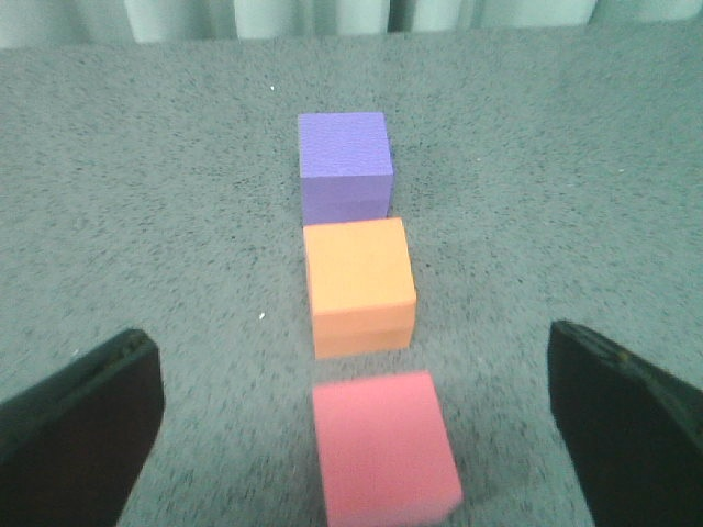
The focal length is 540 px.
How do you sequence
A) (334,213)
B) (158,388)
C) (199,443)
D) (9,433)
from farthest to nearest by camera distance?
(334,213), (199,443), (158,388), (9,433)

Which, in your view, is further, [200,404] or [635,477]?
[200,404]

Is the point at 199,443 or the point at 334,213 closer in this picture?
the point at 199,443

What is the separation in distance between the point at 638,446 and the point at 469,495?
0.24 meters

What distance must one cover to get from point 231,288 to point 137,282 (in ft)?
0.20

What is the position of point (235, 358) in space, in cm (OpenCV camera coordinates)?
(-7.2, 7.4, 33.3)

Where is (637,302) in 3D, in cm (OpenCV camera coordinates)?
(19.3, 4.3, 36.7)

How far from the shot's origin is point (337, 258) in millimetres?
305

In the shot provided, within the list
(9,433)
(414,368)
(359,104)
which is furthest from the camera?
(359,104)

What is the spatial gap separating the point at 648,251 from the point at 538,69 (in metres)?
0.21

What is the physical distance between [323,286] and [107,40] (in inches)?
15.47

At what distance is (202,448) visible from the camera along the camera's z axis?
0.990 ft

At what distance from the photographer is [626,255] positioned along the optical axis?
0.39 m

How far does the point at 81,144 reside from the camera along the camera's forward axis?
0.44 metres

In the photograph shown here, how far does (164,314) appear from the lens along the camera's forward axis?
350mm

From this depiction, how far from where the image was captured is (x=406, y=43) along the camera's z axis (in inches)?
20.89

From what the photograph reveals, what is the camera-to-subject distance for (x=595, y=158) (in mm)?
448

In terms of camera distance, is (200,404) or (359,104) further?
(359,104)

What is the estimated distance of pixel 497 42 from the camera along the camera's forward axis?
21.14 inches

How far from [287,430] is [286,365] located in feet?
0.13

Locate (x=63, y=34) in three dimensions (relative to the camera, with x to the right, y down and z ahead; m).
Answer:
(-0.279, -0.197, 0.524)

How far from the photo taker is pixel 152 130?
17.65 inches

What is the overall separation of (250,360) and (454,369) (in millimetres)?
126
